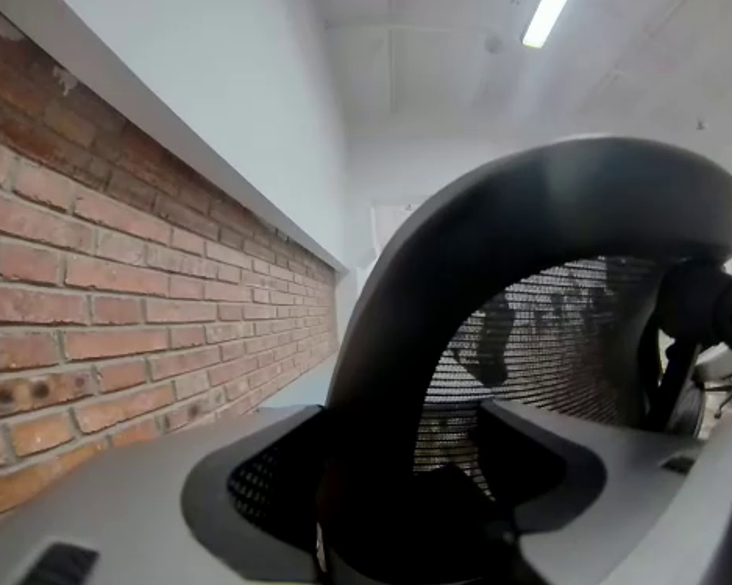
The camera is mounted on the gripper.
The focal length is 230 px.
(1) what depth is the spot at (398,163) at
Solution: about 79.9 inches
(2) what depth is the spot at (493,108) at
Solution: about 77.8 inches
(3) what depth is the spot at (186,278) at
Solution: about 20.0 inches
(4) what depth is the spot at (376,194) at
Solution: about 79.0 inches
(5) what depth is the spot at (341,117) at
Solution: about 69.5 inches
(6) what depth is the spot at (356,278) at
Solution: about 76.1 inches
